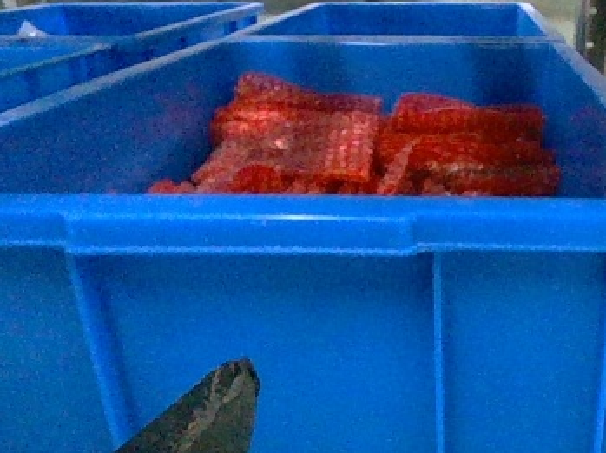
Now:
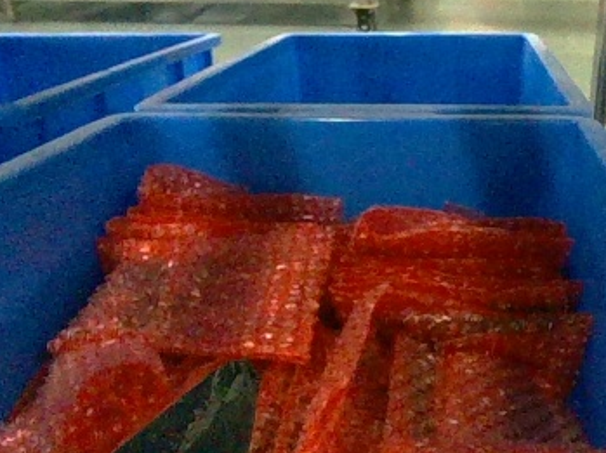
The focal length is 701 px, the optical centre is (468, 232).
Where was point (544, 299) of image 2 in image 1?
[526, 158]
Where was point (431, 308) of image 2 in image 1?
[448, 159]
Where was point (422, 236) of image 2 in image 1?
[442, 113]
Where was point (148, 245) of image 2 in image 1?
[246, 125]
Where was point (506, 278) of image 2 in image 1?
[499, 145]
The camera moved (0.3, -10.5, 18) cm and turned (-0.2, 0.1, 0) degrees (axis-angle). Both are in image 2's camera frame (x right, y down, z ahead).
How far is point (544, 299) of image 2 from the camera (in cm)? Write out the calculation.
Same point in image 1: (526, 158)
Lens distortion: small
With the camera's turn undone = (526, 158) rotated by (0.2, -0.1, 0) degrees = (525, 156)
Shift in y = 156 − 299 = -143 px
Pixels from centre = 156 − 232 = -76 px
Depth = (focal length × move down − pixels from centre × move ahead) ÷ shift = (701 × (-10.5) − (-76) × 18) ÷ (-143) = (-7360.5 − (-1368)) ÷ (-143) = -5992.5 ÷ (-143) = 41.9 cm
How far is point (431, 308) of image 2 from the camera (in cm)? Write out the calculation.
Same point in image 1: (448, 159)
Lens distortion: small
With the camera's turn undone = (448, 159) rotated by (0.2, -0.1, 0) degrees = (447, 157)
Shift in y = 157 − 308 = -151 px
Pixels from centre = 157 − 232 = -75 px
Depth = (focal length × move down − pixels from centre × move ahead) ÷ shift = (701 × (-10.5) − (-75) × 18) ÷ (-151) = (-7360.5 − (-1350)) ÷ (-151) = -6010.5 ÷ (-151) = 39.8 cm
